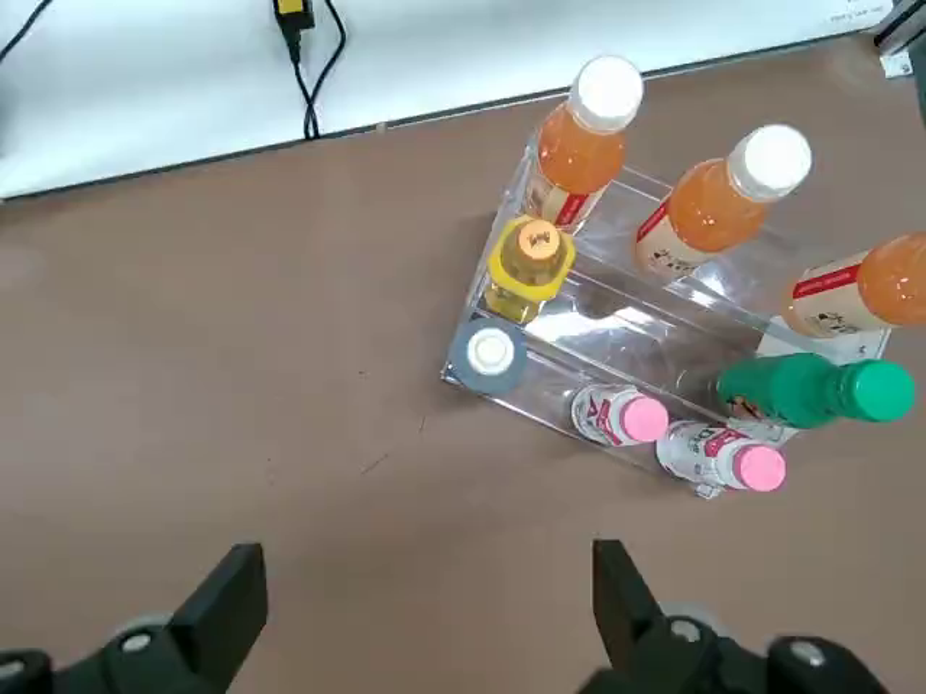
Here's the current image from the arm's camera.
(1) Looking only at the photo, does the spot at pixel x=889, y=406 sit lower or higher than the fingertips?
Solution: higher
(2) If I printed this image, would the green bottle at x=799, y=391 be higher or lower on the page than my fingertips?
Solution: higher
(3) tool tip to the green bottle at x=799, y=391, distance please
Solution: 0.412 meters
